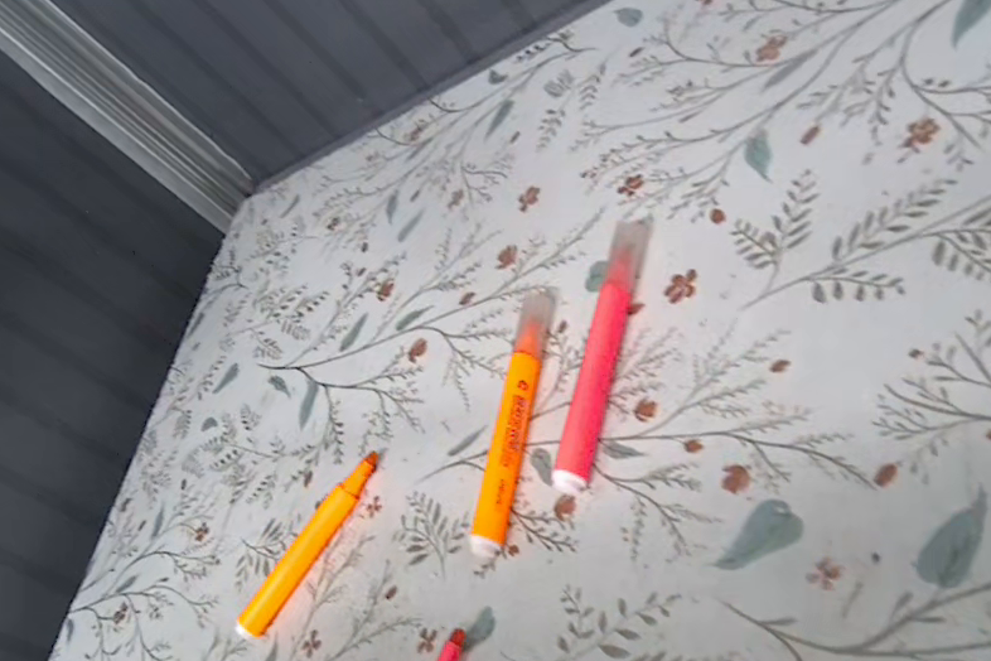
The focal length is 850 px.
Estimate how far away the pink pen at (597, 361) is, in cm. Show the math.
Physical size ≈ 13.3 cm
Edge pixels: (566, 494), (631, 222)
Size in pixels = √((631 − 566)² + (494 − 222)²) = 280 px
Depth = focal length × physical size ÷ size in pixels = 850 × 13.3 ÷ 280 = 40.4 cm
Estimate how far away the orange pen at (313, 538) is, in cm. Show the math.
Physical size ≈ 12.0 cm
Edge pixels: (244, 635), (374, 453)
Size in pixels = √((374 − 244)² + (635 − 453)²) = 224 px
Depth = focal length × physical size ÷ size in pixels = 850 × 12.0 ÷ 224 = 45.5 cm
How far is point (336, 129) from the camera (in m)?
0.804
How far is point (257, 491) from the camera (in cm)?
56.6
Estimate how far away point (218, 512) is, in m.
0.586
